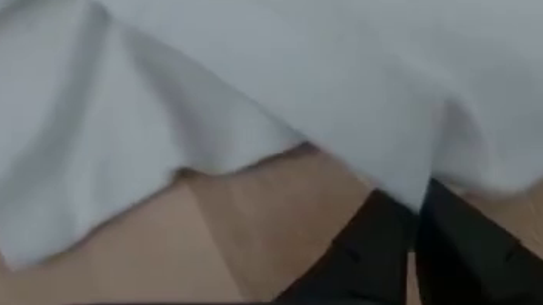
### Would you say the spot at pixel (353, 157) lies more than 0.054 m from where the camera is?
(A) No
(B) Yes
B

### How far into the scene is the spot at pixel (164, 71), counting from the camera?
(A) 0.263 m
(B) 0.138 m
B

### what is distance of the spot at pixel (378, 208) to the camera
(A) 0.049 m
(B) 0.087 m
(C) 0.028 m
B

### Distance of the spot at pixel (381, 180) from camera < 0.2 m?
(A) No
(B) Yes
B

### How far from the spot at pixel (381, 180) is the spot at pixel (235, 48)?
(A) 0.049 m
(B) 0.021 m
(C) 0.032 m
A

### What's the spatial distance between the spot at pixel (235, 79) and the spot at pixel (164, 71)?
(A) 0.047 m
(B) 0.022 m
B

### How far from the camera would you say the spot at pixel (172, 271) is?
(A) 0.018 m
(B) 0.071 m
(C) 0.036 m
(D) 0.141 m
D

### Tell me the distance from the camera to the spot at pixel (235, 48).
(A) 0.257 m
(B) 0.063 m
(C) 0.522 m
(D) 0.127 m
D

